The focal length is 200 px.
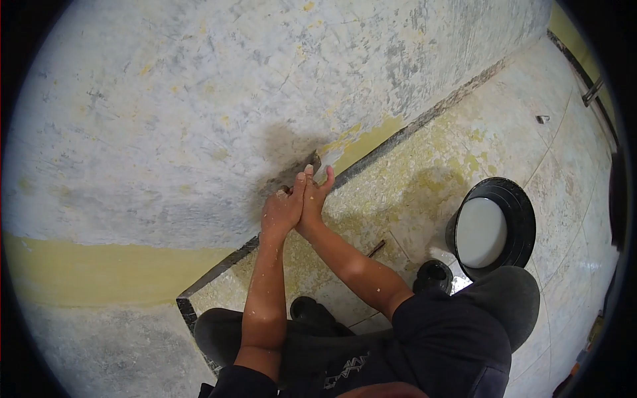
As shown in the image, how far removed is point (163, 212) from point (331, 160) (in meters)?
0.393

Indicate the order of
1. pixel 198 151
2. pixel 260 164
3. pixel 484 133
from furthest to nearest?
pixel 484 133
pixel 260 164
pixel 198 151

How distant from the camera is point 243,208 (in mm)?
465

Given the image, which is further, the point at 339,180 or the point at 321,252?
the point at 339,180

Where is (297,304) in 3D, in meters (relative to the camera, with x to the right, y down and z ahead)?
(-0.061, 0.369, 0.648)

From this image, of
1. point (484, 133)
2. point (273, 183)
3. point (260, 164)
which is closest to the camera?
point (260, 164)

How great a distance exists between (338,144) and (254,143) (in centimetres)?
20.5

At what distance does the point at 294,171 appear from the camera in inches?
17.52

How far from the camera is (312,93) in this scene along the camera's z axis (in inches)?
10.89

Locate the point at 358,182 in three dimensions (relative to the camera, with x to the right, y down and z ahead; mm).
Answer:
(143, -56, 654)

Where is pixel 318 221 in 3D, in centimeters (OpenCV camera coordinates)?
(0.9, 4.2, 38.2)

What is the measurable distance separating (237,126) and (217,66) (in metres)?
0.101

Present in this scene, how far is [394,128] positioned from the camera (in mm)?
511

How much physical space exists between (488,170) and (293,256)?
0.752 metres

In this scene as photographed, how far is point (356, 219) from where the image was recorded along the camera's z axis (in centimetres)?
64.3

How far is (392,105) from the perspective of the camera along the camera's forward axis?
0.404 meters

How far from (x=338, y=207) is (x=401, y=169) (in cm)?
24.5

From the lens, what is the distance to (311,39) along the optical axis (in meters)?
0.191

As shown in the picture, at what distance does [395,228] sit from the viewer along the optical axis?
595 millimetres

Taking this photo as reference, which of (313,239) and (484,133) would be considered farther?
(484,133)

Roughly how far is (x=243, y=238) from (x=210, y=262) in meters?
0.183

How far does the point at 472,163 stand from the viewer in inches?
20.44
